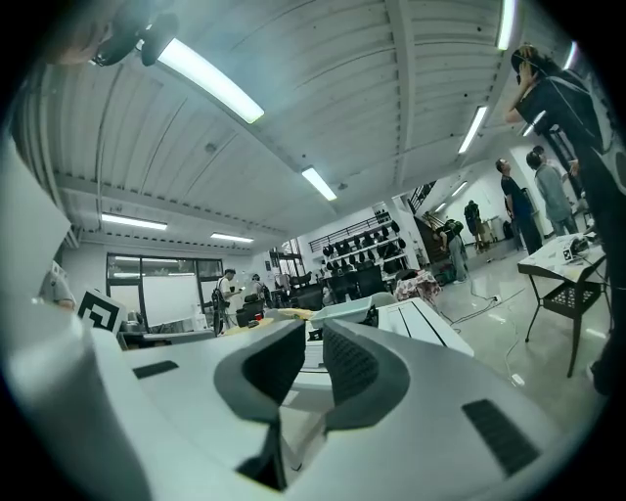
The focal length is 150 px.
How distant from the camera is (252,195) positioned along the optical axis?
2568 mm

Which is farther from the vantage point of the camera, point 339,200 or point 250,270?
point 250,270

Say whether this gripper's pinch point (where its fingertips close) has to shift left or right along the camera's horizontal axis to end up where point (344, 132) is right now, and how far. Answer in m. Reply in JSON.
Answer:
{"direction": "right", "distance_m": 0.461}

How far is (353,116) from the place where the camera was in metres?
1.524

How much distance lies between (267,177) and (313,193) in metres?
0.978

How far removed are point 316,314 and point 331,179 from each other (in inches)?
111.64

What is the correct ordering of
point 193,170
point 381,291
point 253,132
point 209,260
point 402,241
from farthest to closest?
point 209,260 > point 402,241 > point 381,291 > point 193,170 > point 253,132

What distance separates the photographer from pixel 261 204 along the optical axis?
292.5 centimetres

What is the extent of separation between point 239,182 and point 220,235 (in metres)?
1.346

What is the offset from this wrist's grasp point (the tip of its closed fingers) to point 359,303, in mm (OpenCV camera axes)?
(181, 157, 411)

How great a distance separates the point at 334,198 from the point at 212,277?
13.721 ft

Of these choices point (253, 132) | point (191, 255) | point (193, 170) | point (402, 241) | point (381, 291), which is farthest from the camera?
point (191, 255)

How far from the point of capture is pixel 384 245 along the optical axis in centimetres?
309.1

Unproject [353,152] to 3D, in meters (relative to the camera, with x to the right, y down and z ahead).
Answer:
(0.684, -1.614, 2.183)

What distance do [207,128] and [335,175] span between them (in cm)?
222.6

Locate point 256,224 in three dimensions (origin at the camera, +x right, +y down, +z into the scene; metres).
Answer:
(-1.484, -0.611, 3.712)

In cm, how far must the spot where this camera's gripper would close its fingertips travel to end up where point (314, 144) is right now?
235.5

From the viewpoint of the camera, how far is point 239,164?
1.824m

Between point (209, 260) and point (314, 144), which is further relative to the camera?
point (209, 260)

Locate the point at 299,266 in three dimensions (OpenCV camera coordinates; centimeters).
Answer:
(-46.5, 66.6, 510.8)

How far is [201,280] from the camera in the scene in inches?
144.81

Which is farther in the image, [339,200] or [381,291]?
[339,200]

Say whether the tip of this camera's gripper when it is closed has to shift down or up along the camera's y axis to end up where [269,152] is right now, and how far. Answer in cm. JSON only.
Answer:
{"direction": "up", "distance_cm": 120.7}

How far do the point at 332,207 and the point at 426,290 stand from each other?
2.818m

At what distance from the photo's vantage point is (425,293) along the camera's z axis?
70.43 inches

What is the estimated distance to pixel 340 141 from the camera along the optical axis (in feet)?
6.282

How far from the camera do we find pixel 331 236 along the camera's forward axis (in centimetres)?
479.3
